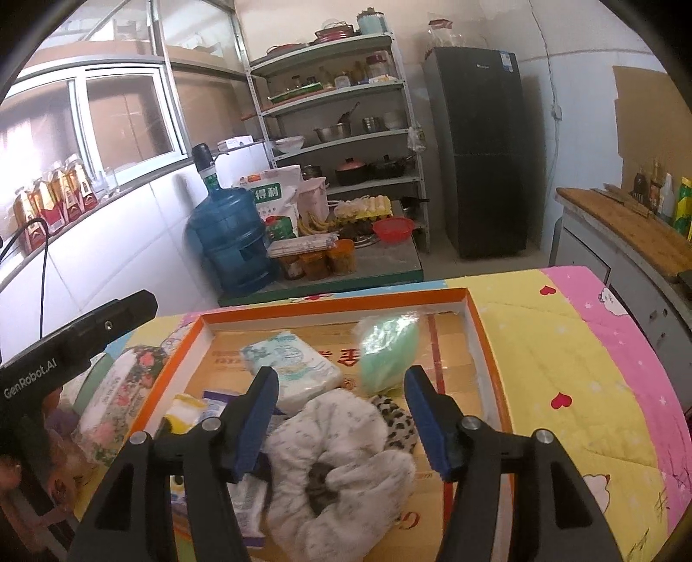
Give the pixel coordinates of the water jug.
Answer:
[232, 242]

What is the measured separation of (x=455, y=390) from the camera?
0.178 m

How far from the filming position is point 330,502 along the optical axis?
0.114 m

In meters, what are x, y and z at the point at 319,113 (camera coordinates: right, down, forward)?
(-0.177, -1.444, 1.651)

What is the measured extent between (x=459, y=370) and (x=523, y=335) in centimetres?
7.7

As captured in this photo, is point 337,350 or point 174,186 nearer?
point 337,350

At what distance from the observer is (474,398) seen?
167mm

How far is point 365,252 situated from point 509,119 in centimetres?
132.3

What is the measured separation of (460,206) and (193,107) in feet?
5.902

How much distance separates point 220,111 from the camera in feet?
4.406

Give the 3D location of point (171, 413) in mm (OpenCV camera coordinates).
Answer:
(-141, 92, 171)

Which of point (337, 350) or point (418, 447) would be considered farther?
point (337, 350)

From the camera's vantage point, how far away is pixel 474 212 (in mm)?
1527

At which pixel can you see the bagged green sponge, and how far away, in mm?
[389, 350], 177 mm

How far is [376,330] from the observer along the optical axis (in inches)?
7.32

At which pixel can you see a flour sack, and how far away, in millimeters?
(270, 193), 1156 millimeters

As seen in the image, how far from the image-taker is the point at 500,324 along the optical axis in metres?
0.220

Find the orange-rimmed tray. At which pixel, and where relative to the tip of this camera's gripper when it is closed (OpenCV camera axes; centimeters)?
[473,320], offset (10.8, -2.1, 7.4)

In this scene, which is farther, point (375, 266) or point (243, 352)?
point (375, 266)

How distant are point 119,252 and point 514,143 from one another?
2029 mm

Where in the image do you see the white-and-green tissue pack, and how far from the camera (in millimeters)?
(292, 361), 200 millimeters

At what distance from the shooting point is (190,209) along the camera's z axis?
870 millimetres

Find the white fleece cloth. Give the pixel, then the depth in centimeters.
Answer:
[342,458], 11.6 centimeters
